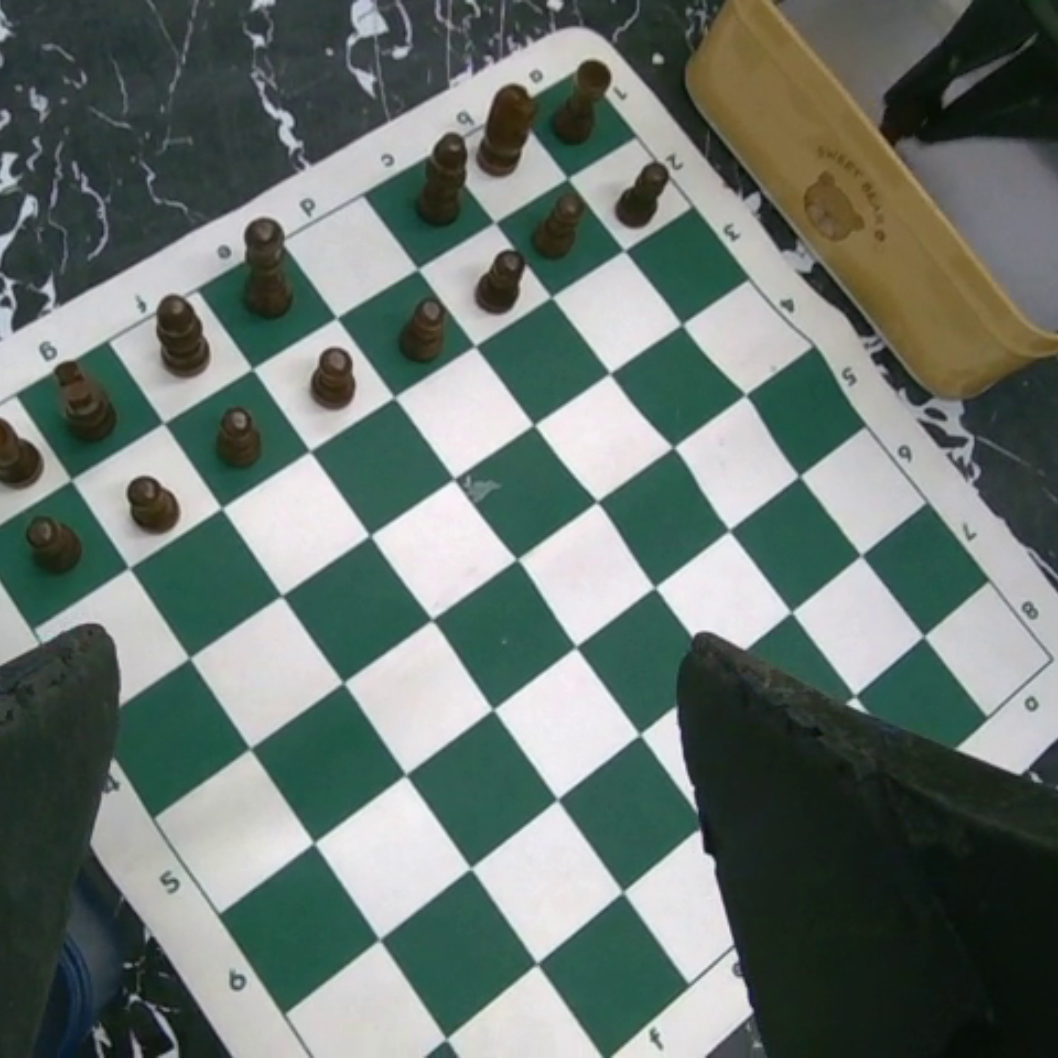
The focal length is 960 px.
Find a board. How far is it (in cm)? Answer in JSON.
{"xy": [397, 843], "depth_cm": 31.2}
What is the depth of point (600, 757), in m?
0.33
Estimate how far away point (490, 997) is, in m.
0.30
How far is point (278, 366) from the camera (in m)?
0.34
